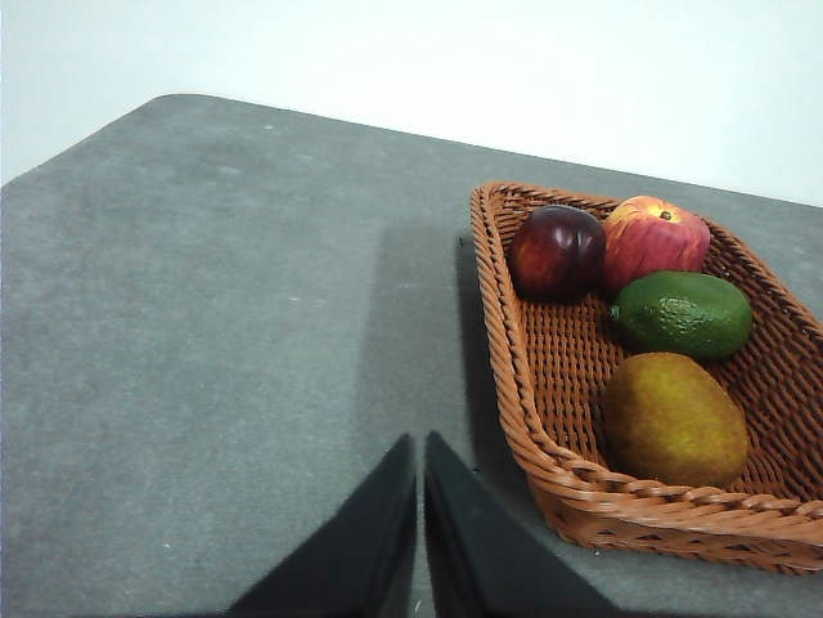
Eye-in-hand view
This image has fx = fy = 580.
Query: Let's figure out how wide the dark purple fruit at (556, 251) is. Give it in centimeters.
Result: 6.1
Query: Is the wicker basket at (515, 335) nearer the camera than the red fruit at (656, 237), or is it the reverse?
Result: wicker basket
